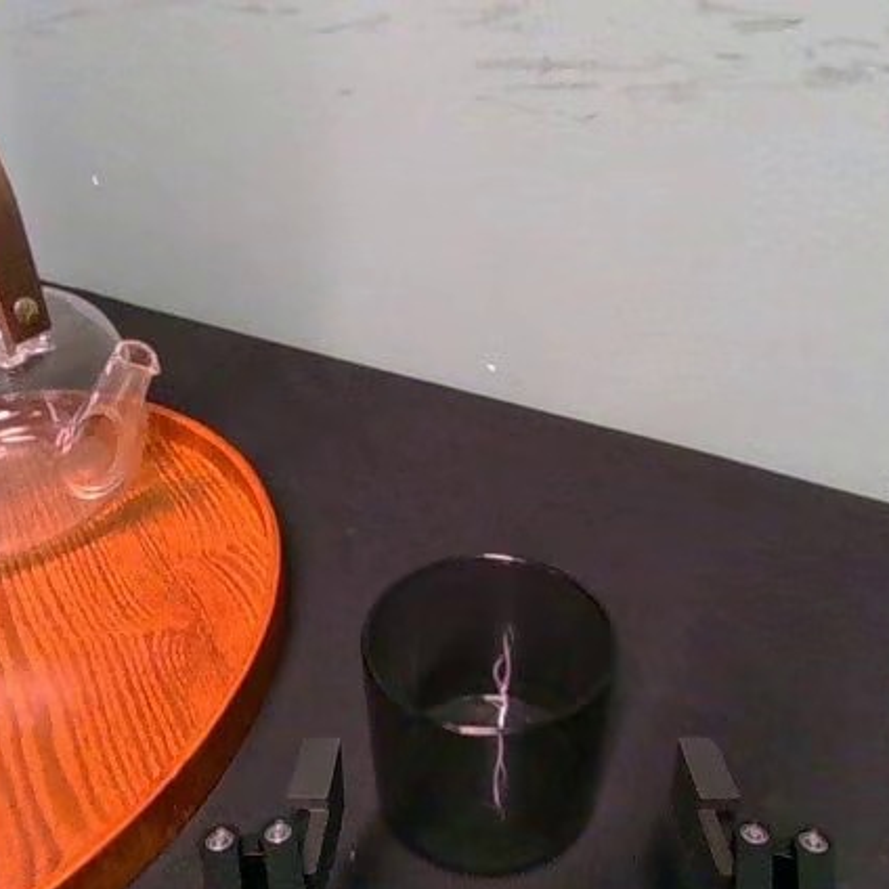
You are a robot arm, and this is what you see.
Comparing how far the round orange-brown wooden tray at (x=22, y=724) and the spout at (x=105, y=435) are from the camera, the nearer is the round orange-brown wooden tray.
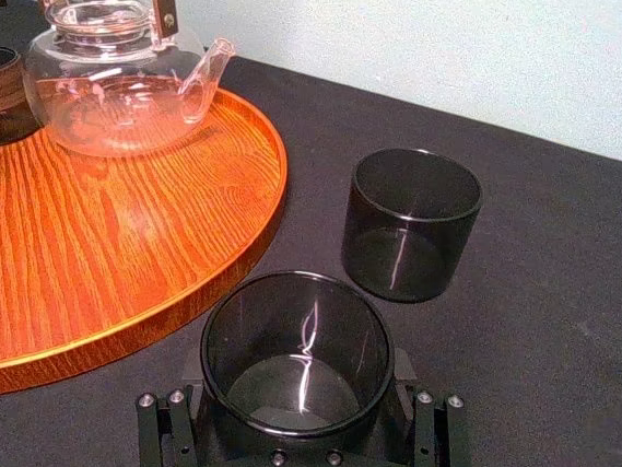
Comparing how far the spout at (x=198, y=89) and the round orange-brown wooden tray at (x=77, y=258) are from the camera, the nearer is the round orange-brown wooden tray.
